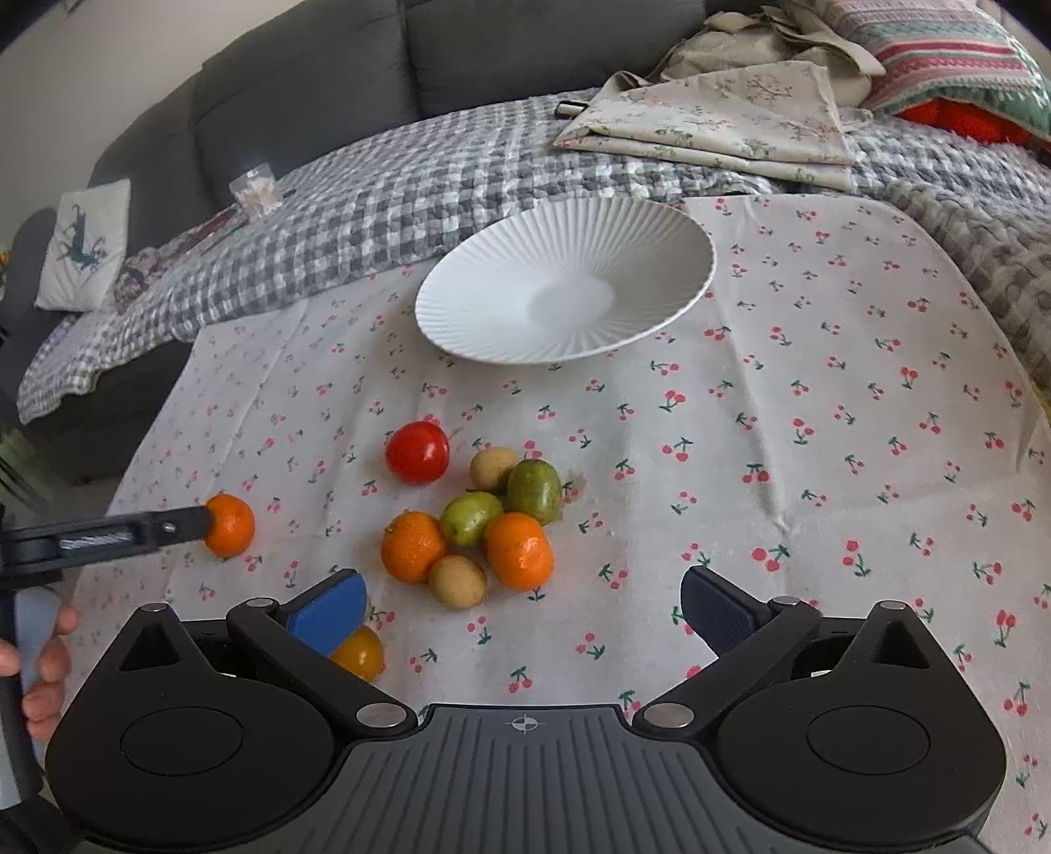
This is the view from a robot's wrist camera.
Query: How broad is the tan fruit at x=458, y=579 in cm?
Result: About 2.7 cm.
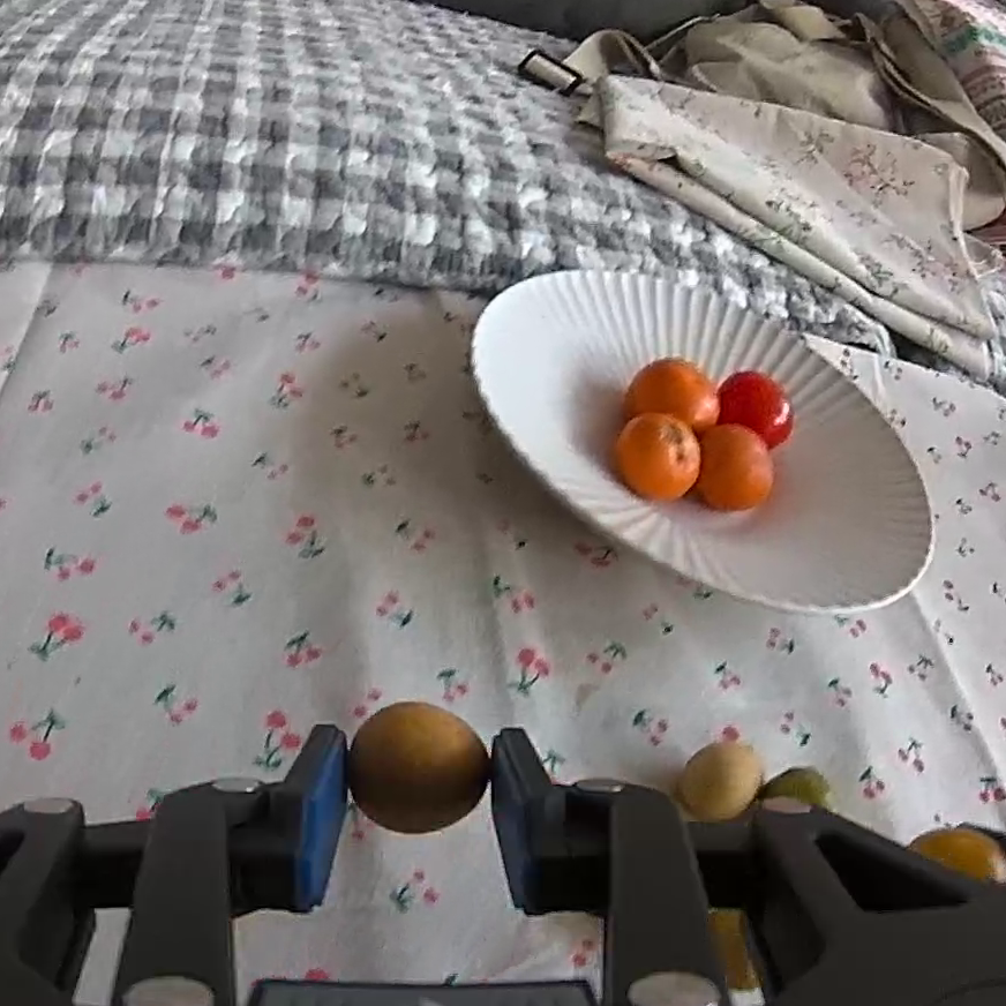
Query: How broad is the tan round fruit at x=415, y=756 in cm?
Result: About 2.4 cm.
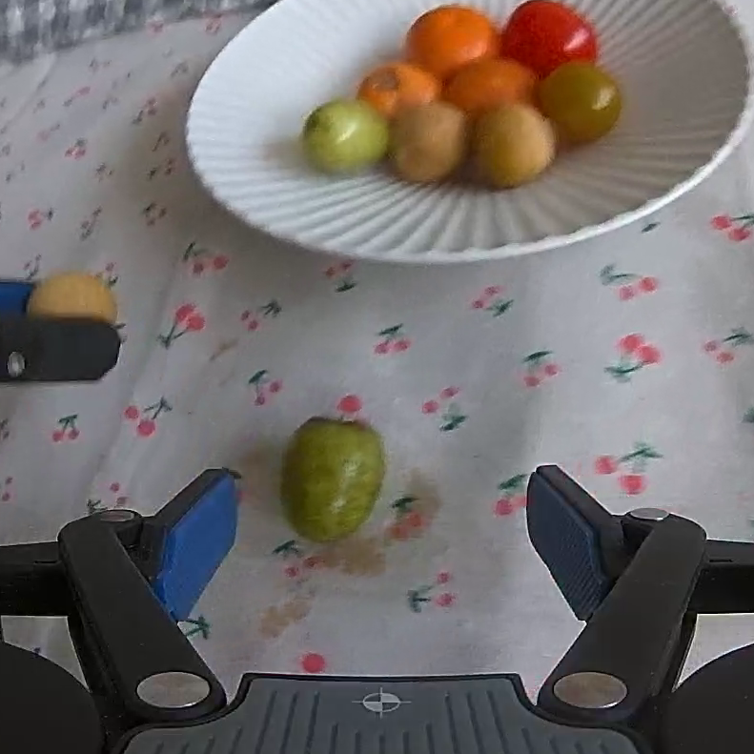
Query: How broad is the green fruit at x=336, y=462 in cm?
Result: About 2.6 cm.
